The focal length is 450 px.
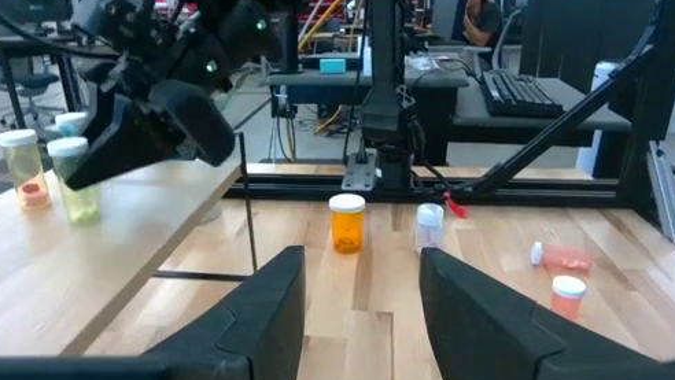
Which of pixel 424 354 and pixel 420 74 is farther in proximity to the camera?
pixel 420 74

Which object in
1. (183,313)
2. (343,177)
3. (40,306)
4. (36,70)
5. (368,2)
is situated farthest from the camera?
(36,70)

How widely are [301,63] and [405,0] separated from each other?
0.532 metres

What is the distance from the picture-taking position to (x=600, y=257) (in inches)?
21.65

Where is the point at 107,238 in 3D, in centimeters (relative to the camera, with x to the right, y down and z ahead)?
(-16.4, 3.4, 31.0)

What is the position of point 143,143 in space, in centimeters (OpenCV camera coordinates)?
(-14.2, -3.4, 31.9)

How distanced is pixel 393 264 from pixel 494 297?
0.473 meters

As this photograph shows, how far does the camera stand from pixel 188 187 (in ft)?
1.302

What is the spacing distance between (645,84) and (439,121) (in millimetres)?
413

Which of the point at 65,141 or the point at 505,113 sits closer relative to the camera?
the point at 65,141

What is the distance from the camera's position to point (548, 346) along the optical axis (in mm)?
61

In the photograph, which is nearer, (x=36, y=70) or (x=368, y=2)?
(x=368, y=2)

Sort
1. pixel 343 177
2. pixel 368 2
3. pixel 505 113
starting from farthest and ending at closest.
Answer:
pixel 505 113, pixel 343 177, pixel 368 2

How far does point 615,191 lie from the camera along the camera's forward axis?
68.0 centimetres

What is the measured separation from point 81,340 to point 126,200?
17.3 centimetres

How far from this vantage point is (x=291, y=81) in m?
1.026

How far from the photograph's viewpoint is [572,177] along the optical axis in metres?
0.748

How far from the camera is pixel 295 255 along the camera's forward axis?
3.91 inches

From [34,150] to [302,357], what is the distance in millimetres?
288

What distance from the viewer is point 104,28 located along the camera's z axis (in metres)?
0.289

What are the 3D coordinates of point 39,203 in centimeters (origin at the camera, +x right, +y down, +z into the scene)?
(-25.1, 1.2, 36.3)

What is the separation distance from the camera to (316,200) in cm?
71.7

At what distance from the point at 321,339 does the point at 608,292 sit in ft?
1.028
